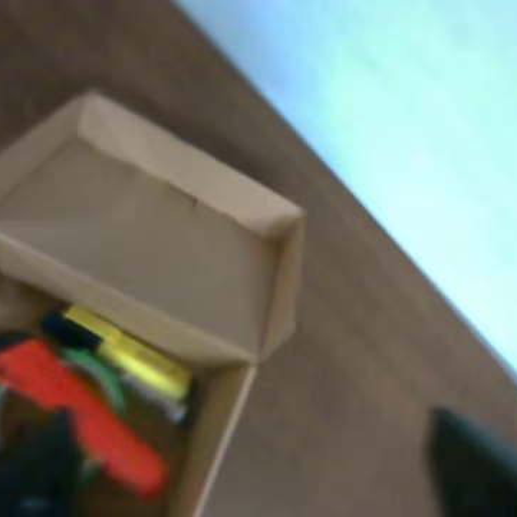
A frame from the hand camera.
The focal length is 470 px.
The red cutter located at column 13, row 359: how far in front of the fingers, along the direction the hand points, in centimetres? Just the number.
16.7
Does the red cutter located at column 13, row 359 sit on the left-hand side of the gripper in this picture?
yes
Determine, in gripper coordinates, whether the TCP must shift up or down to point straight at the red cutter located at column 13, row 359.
down
